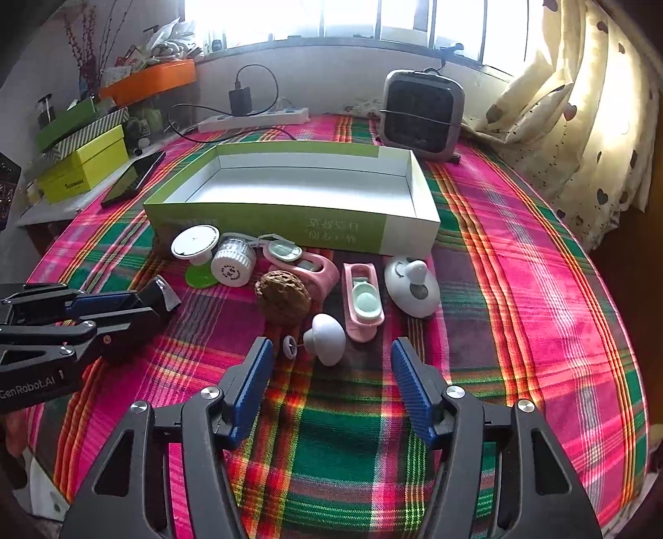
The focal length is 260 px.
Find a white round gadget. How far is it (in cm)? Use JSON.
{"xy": [325, 339], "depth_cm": 11.5}
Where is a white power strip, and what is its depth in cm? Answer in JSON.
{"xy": [289, 117], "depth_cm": 44.6}
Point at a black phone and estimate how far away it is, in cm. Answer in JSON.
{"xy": [129, 184], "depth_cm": 27.7}
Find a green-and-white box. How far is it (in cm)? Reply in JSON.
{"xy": [327, 195], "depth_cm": 23.8}
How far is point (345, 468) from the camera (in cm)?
9.1
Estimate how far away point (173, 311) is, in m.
0.146
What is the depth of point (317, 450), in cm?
9.7
